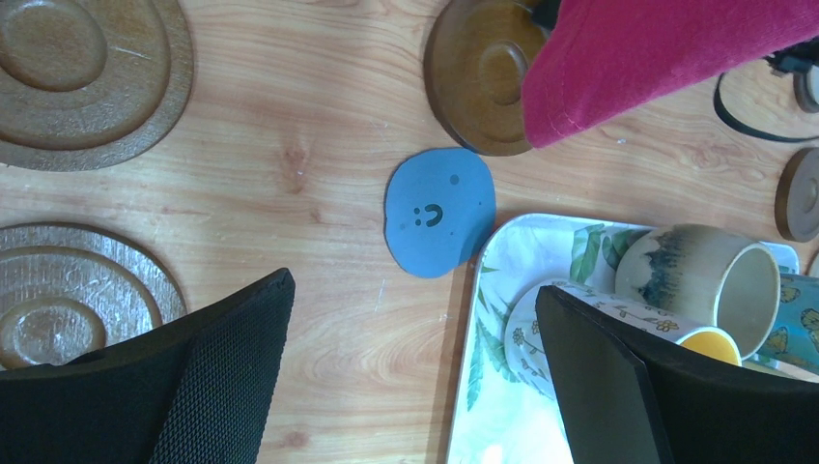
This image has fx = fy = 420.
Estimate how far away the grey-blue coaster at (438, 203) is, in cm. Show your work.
True size ≈ 8.4 cm
Edge pixels: (439, 149), (439, 275)
Apparent size = 275 - 149 = 126 px
Distance = focal length · true size / apparent size = 420 · 8.4 / 126 = 28.0 cm
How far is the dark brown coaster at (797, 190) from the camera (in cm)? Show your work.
True size ≈ 10.0 cm
Edge pixels: (796, 154), (796, 241)
Apparent size = 241 - 154 = 87 px
Distance = focal length · true size / apparent size = 420 · 10.0 / 87 = 48.3 cm
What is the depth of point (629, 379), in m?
0.083
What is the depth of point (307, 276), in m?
0.248
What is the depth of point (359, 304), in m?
0.265
